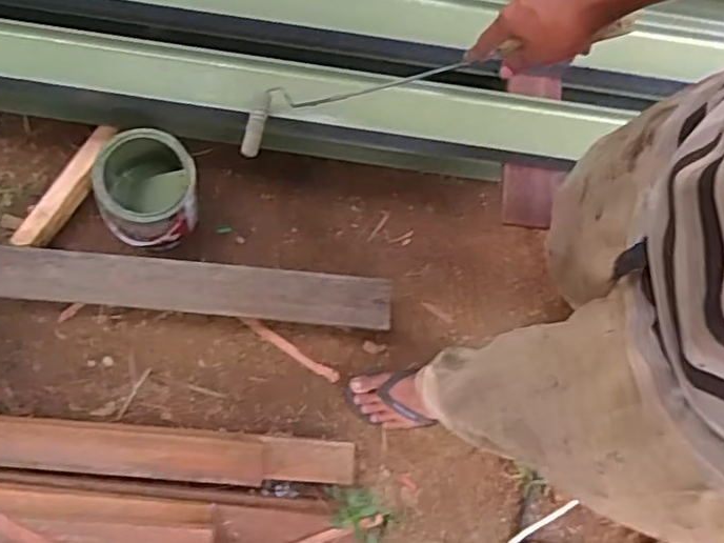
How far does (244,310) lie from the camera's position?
3.873 feet

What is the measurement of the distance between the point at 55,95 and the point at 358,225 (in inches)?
23.65

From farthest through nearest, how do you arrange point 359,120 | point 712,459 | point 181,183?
point 181,183
point 359,120
point 712,459

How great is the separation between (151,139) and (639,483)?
0.95 metres

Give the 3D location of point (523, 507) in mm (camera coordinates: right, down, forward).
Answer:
(288, 422, 1207)

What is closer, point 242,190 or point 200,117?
point 200,117

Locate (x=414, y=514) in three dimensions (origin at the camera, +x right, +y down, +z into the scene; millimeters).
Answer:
(93, 435, 1205)

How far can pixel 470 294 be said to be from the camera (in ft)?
4.36

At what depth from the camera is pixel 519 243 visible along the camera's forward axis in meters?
1.37

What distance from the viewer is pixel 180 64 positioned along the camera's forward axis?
41.51 inches

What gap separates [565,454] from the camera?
650 mm

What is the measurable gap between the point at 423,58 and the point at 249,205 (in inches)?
17.75

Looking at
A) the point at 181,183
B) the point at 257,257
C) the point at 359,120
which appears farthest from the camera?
the point at 257,257

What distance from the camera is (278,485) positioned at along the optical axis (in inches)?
46.29

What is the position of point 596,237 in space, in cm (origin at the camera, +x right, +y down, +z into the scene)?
(23.0, -3.4, 66.8)

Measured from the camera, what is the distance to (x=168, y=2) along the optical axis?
3.545ft

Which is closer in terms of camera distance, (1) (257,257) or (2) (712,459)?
(2) (712,459)

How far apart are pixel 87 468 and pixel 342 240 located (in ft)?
2.04

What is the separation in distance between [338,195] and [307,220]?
0.277 feet

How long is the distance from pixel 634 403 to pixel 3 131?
1.27m

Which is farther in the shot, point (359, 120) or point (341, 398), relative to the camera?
point (341, 398)

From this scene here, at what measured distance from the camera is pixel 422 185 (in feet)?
4.55

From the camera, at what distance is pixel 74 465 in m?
1.05
